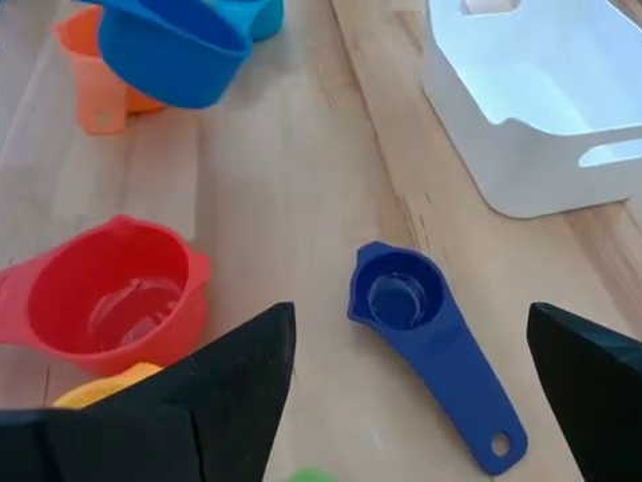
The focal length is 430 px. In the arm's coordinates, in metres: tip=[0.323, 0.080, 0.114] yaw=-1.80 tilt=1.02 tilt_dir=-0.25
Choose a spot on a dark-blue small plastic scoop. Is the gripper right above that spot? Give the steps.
Dark-blue small plastic scoop: at (424, 328)
Spot straight below the gripper: (390, 445)
Gap right in the image ≈ 0.017 m
Gap up in the image ≈ 0.053 m
Image right, in the arm's axes = (cos(yaw), sin(yaw)) = (cos(-1.80), sin(-1.80)) = (-0.227, -0.974)
Image up, in the arm's axes = (-sin(yaw), cos(yaw)) = (0.974, -0.227)
Move = gap right × image right + gap up × image up = 0.017 × (-0.227, -0.974) + 0.053 × (0.974, -0.227) = (0.048, -0.029) m
Goal = tip + move = (0.323, 0.080) + (0.048, -0.029) = (0.371, 0.051) m
Distance to move = √(0.048² + (-0.029)²) = 0.056 m
Lined up (within 0.02 m)? 0.056 ≥ 0.02, so no
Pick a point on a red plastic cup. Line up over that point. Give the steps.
Red plastic cup: at (106, 297)
Spot straight below the gripper: (390, 445)
Gap right in the image ≈ -0.160 m
Gap up in the image ≈ 0.071 m
Image right, in the arm's axes = (cos(yaw), sin(yaw)) = (cos(-1.80), sin(-1.80)) = (-0.227, -0.974)
Image up, in the arm's axes = (-sin(yaw), cos(yaw)) = (0.974, -0.227)
Move = gap right × image right + gap up × image up = -0.160 × (-0.227, -0.974) + 0.071 × (0.974, -0.227) = (0.105, 0.140) m
Goal = tip + move = (0.323, 0.080) + (0.105, 0.140) = (0.428, 0.220) m
Distance to move = √(0.105² + 0.140²) = 0.175 m
Lined up before moving (within 0.02 m)? 0.175 ≥ 0.02, so no
